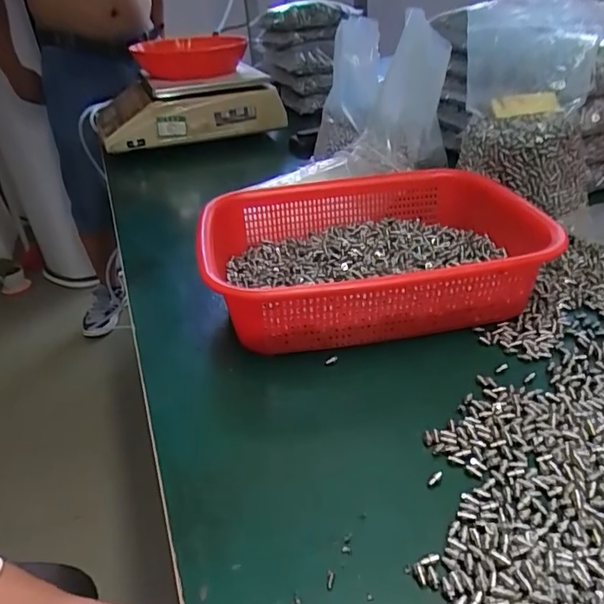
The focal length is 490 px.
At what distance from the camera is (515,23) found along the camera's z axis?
52.2cm

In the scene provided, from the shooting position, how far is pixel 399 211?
536mm

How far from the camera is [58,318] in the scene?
78.54 inches

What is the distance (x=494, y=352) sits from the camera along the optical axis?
0.380m

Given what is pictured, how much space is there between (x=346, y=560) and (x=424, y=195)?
1.246 feet

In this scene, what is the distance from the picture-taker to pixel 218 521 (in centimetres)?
27.8

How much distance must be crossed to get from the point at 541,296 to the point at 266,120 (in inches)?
28.12

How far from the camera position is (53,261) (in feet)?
7.727

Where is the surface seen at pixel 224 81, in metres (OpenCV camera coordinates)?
(-0.145, -0.411, 0.921)

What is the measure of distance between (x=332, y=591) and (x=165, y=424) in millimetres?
160

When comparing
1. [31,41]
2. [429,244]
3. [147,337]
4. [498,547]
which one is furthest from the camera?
[31,41]

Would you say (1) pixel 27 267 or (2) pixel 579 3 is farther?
(1) pixel 27 267

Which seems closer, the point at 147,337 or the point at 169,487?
the point at 169,487

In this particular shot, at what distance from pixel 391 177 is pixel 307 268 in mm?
153

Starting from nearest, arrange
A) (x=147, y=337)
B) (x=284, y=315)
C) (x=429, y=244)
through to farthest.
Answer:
(x=284, y=315) < (x=147, y=337) < (x=429, y=244)

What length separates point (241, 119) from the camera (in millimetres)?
966

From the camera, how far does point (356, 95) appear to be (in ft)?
2.503

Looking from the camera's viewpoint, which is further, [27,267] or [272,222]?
[27,267]

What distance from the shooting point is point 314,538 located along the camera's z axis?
26.5 centimetres

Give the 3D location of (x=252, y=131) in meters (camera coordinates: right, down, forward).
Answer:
(-0.098, -0.334, 0.969)

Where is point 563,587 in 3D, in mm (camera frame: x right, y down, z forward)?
(119, 130, 225)

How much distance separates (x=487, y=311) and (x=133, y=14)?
2.632 metres

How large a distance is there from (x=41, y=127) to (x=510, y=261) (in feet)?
6.775
